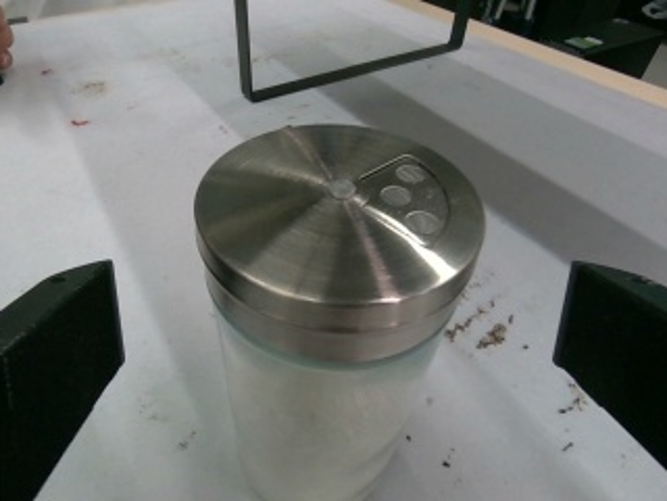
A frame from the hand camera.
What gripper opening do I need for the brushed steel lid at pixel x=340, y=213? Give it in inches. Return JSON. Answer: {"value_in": 1.7}
